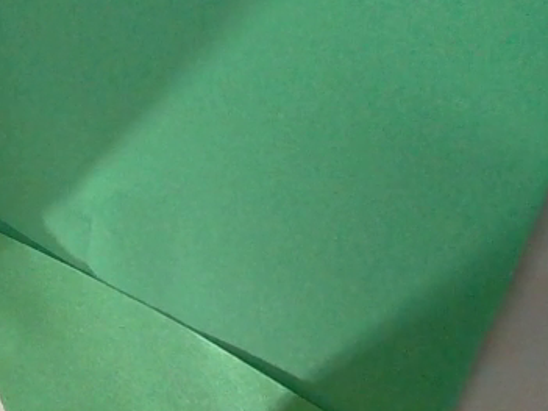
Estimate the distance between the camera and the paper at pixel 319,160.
81 millimeters.
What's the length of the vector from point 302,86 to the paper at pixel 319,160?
10 millimeters.
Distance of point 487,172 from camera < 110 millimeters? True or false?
True.
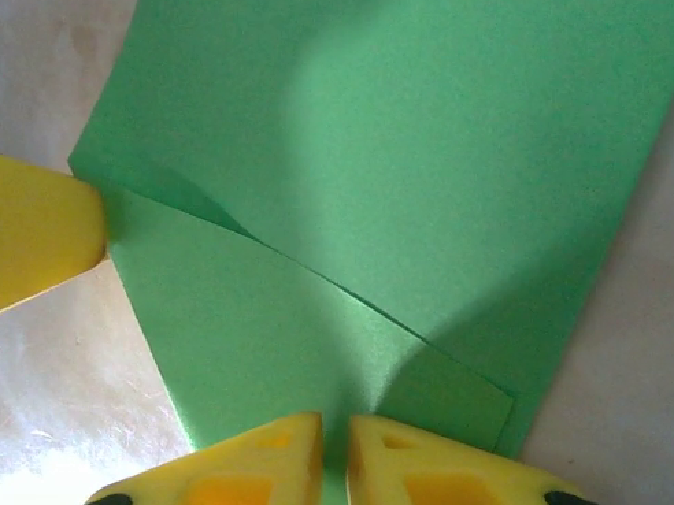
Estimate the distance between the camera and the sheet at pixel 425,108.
77 millimeters.
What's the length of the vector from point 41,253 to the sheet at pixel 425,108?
65 millimeters.
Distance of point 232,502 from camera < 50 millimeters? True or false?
False.
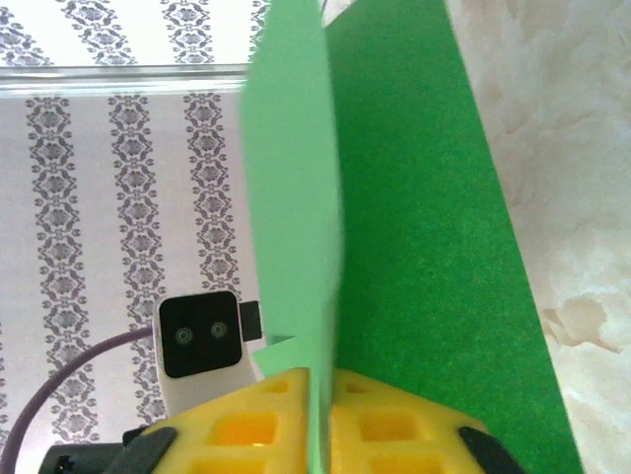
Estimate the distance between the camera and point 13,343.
654 millimeters.
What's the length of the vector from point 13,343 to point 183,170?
414 millimeters.
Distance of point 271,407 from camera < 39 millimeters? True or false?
False.
